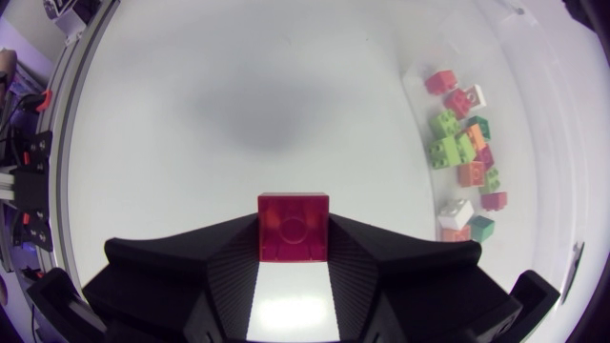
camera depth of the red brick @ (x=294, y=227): 88 mm.
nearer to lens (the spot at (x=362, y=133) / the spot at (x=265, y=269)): The spot at (x=265, y=269).
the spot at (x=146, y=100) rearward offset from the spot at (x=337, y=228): 123 mm.
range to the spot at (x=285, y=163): 204 mm.
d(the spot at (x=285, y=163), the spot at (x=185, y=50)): 184 mm.
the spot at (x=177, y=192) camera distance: 188 mm.
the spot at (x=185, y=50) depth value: 213 mm.
